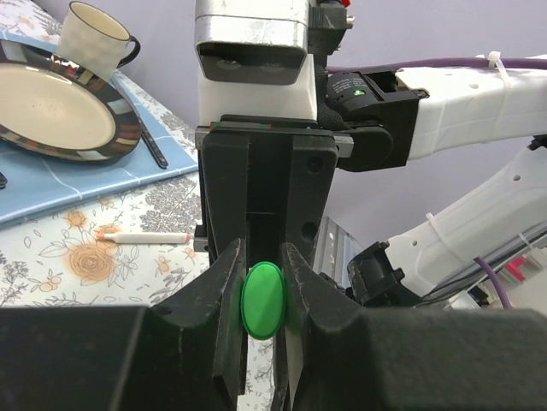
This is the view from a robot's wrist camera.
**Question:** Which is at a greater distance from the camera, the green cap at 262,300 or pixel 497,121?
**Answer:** Pixel 497,121.

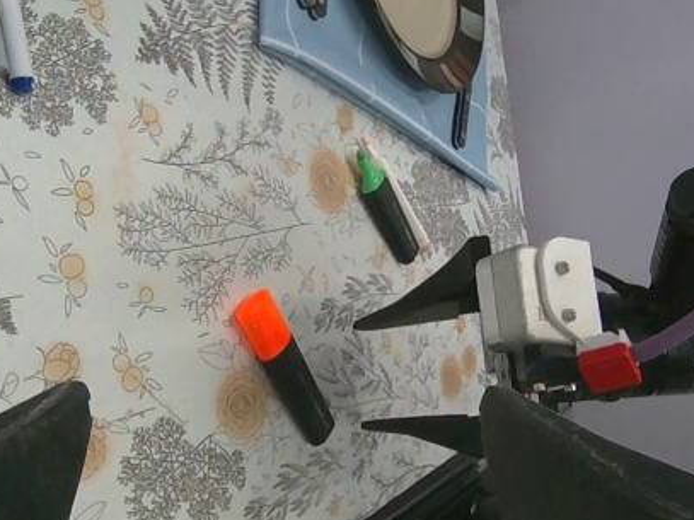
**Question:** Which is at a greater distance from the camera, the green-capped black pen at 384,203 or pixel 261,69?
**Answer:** The green-capped black pen at 384,203.

